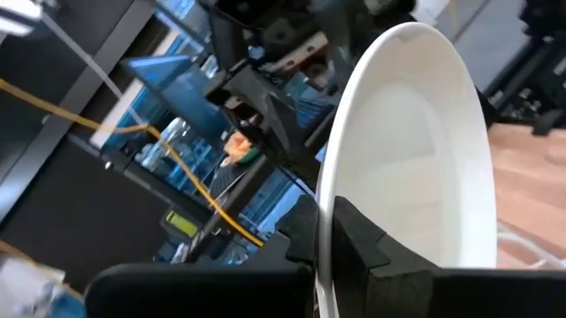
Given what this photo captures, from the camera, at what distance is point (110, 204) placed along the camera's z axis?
3090 mm

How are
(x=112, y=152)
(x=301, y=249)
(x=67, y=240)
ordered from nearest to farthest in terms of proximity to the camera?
(x=301, y=249) < (x=112, y=152) < (x=67, y=240)

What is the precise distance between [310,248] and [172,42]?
339.0 cm

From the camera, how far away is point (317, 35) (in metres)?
0.223

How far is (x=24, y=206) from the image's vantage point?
2.975 metres

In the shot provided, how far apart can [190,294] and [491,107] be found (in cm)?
68.2

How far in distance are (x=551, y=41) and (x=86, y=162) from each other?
3.592 meters

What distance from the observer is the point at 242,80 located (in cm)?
23.6

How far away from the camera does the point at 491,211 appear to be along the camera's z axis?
0.185 metres

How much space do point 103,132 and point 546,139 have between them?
11.342 ft

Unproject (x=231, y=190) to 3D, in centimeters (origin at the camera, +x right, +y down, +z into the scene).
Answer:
(-19.1, 10.0, 101.1)

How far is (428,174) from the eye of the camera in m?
0.181

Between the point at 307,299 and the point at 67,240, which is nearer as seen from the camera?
the point at 307,299

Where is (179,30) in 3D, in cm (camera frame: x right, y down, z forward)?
(-110.7, -137.2, 295.9)

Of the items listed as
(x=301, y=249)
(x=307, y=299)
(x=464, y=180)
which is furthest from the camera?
(x=464, y=180)

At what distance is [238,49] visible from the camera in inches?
10.27

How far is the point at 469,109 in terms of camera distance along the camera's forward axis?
0.179 meters

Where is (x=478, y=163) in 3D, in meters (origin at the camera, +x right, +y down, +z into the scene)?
(0.128, 0.001, 0.188)

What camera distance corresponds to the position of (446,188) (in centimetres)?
18.9

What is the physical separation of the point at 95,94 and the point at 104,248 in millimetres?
1679

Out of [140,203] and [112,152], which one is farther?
[140,203]

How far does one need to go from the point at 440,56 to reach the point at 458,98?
34mm
